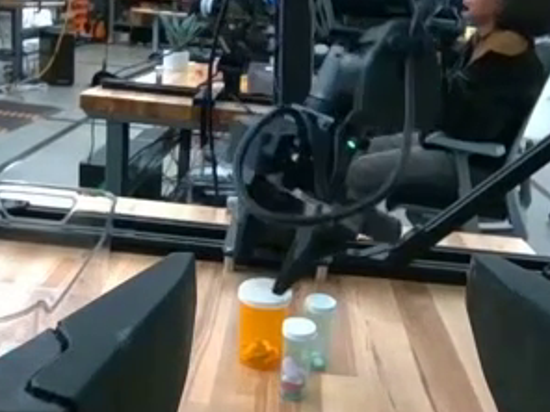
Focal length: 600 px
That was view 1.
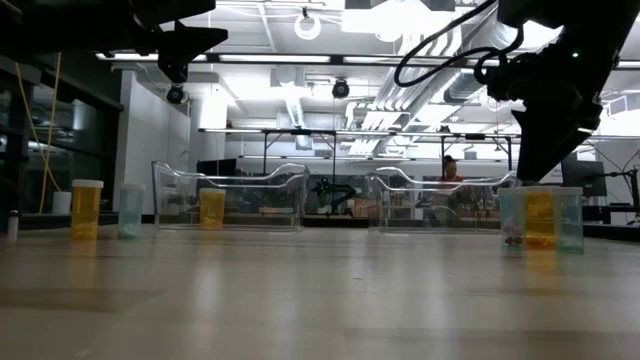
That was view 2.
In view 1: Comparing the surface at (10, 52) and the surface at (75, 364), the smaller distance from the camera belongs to the surface at (75, 364).
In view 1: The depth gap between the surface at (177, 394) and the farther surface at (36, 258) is 59cm.
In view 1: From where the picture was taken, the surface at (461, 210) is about 70cm away.
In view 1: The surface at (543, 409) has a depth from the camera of 8cm.
